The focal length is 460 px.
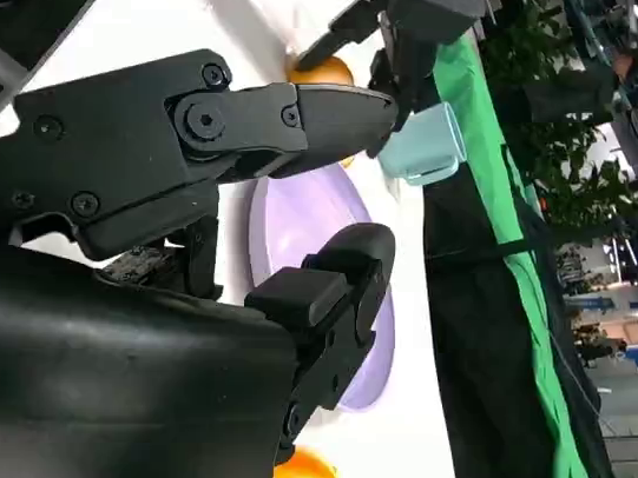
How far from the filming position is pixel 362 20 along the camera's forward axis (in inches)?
13.00

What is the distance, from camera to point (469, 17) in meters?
0.273

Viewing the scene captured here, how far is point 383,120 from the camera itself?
120 mm

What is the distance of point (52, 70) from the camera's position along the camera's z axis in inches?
8.48

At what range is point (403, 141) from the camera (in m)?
0.567
